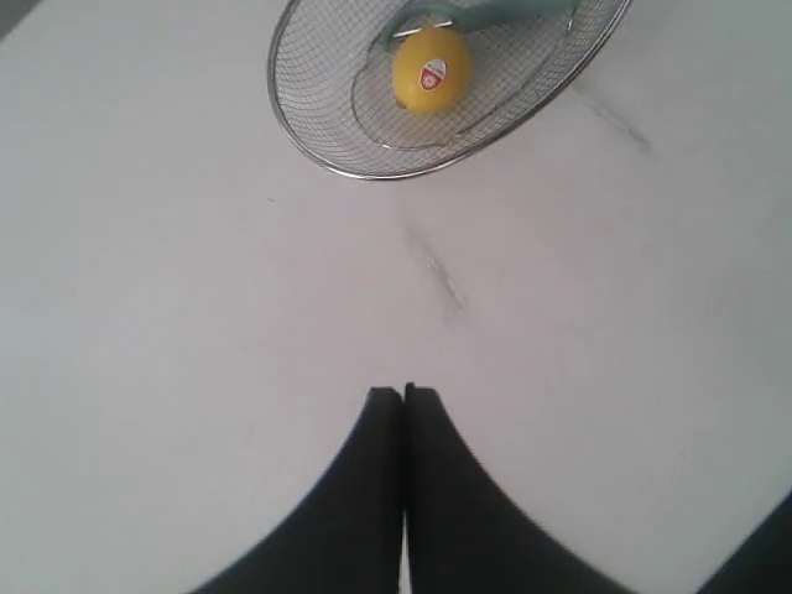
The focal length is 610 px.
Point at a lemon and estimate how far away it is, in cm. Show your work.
Pixel: (433, 62)
Opposite edges: (432, 27), (432, 113)
Apparent size = 113 - 27 = 86 px
Real size: about 6.0 cm
Depth = focal length * real size / apparent size = 610 * 6.0 / 86 = 42.6 cm
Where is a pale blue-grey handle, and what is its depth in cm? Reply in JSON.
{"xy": [468, 19], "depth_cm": 48.4}
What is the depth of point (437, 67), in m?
0.44
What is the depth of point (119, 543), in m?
0.46
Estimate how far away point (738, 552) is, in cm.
37.2
